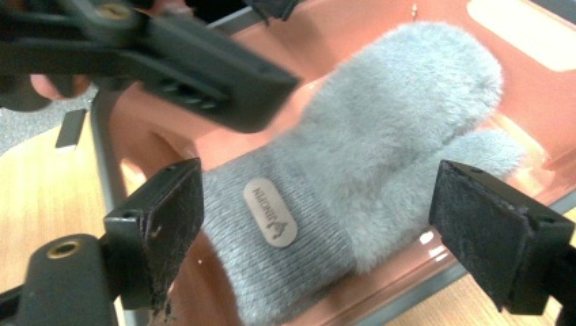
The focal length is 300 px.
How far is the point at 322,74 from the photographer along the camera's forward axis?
268 mm

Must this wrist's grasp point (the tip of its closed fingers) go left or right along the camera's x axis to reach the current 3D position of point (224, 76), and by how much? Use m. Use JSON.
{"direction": "left", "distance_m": 0.025}

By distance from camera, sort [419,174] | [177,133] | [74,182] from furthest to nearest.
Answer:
[74,182] → [177,133] → [419,174]

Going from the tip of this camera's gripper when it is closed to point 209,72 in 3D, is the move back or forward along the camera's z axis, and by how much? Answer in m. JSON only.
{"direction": "back", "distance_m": 0.038}

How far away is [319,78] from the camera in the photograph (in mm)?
268

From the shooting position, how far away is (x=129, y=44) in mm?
65

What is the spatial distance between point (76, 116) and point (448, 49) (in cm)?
33.7

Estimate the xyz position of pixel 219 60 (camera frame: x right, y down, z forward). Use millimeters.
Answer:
(-16, -25, 72)

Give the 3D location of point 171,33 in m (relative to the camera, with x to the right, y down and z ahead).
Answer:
(-0.026, -0.030, 0.067)

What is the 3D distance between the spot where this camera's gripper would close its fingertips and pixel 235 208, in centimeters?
4.7

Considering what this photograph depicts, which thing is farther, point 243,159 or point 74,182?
point 74,182

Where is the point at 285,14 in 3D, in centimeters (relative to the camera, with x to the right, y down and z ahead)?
(0.0, -7.6, 15.0)

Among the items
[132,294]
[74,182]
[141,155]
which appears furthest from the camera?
[74,182]

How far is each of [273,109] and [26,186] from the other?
0.297 m

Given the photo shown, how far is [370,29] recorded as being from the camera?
25.5 centimetres

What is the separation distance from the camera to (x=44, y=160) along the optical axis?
27.7cm

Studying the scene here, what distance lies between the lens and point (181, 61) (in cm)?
7.3

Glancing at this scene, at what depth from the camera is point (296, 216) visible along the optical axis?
0.466 feet

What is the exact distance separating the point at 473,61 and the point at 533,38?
0.051 m

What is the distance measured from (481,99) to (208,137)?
0.648 ft

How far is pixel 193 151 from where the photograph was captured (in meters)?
0.243

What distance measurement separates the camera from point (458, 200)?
3.07 inches

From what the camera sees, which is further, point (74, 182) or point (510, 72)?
point (74, 182)

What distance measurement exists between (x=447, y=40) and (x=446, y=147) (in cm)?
7.4

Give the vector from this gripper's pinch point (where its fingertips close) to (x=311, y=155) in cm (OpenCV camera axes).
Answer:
(0.4, -1.3, 4.7)

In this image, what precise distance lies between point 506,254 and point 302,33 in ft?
0.697

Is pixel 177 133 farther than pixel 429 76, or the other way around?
pixel 177 133
